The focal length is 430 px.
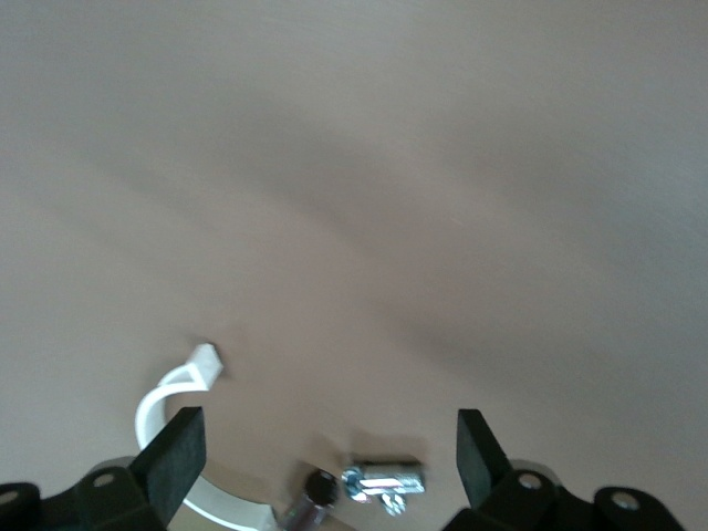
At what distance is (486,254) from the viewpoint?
24.3cm

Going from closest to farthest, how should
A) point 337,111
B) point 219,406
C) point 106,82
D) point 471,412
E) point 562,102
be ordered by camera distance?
point 471,412, point 562,102, point 337,111, point 106,82, point 219,406

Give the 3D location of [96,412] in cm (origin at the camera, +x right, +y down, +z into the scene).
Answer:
(-24.2, 13.2, 39.4)

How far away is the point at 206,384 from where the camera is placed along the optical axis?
311 mm

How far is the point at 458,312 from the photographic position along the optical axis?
26.1 centimetres

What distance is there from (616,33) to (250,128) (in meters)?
0.187

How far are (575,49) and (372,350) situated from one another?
0.663 ft

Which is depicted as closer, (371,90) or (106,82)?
(371,90)

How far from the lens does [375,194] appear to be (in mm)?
244

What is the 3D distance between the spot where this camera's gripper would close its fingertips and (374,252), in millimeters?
121

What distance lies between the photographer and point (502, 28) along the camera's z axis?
0.647 ft

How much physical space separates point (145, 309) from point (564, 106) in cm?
30.8

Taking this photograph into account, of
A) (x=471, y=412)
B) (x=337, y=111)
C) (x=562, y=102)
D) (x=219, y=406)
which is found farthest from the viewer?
(x=219, y=406)

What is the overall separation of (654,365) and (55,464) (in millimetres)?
551

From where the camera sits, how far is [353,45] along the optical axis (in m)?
0.216

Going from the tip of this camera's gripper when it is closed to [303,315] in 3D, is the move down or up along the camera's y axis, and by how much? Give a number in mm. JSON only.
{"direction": "up", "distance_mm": 31}

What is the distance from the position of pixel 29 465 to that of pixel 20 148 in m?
0.363

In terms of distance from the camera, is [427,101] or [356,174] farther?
[356,174]

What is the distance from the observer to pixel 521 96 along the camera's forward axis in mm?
207

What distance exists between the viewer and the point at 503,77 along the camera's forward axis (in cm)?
20.5

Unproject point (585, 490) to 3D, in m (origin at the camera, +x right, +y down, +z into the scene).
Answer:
(0.156, 0.151, 0.291)

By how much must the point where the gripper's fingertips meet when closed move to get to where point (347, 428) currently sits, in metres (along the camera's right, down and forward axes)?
(0.003, 0.057, 0.159)

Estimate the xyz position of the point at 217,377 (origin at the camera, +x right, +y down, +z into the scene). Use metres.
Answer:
(-0.110, 0.085, 0.336)

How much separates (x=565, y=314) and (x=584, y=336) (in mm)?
18

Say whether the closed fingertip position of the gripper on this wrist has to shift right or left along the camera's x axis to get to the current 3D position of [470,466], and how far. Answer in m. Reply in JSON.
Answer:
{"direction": "right", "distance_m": 0.045}

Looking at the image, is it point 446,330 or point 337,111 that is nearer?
point 337,111

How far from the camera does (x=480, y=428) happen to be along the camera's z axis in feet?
0.439
